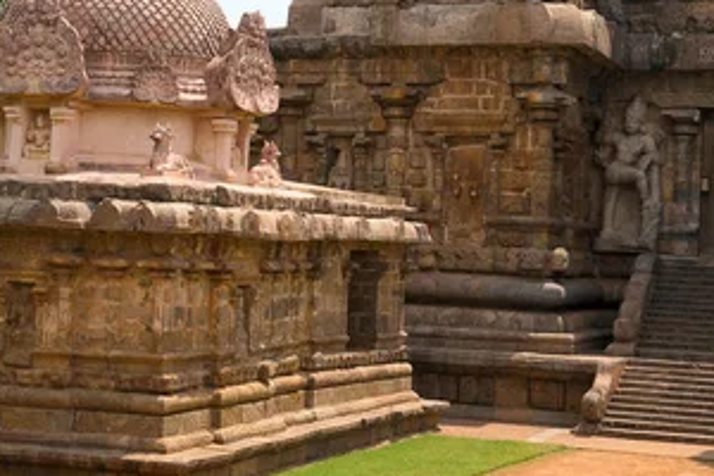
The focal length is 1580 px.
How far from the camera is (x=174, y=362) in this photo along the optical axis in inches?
585

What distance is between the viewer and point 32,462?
14.6m

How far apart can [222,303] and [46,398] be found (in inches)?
74.7

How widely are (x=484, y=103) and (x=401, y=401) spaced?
5836mm

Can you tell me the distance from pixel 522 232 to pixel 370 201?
4.76 metres

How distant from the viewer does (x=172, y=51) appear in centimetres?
1630

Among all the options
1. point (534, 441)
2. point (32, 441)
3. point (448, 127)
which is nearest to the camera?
point (32, 441)

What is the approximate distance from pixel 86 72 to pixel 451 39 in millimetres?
8679

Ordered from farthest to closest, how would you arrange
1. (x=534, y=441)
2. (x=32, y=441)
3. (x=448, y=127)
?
1. (x=448, y=127)
2. (x=534, y=441)
3. (x=32, y=441)

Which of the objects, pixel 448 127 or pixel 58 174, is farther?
pixel 448 127

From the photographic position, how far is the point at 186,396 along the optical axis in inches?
589

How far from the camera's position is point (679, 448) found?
2006 cm

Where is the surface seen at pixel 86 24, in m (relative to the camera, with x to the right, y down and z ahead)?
(-2.75, -2.17, 16.17)

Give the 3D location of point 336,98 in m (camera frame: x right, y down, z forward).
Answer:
(-0.32, -2.21, 25.07)

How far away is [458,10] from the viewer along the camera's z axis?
77.6ft

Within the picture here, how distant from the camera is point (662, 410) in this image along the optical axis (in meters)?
21.3

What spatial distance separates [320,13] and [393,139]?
343 centimetres

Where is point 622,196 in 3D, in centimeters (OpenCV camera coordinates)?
(432, -68, 2559)

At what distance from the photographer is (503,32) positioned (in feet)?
76.1

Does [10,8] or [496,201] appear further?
[496,201]

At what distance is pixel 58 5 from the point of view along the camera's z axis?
16.4 metres

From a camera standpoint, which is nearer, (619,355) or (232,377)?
(232,377)

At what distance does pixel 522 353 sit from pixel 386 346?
3601mm
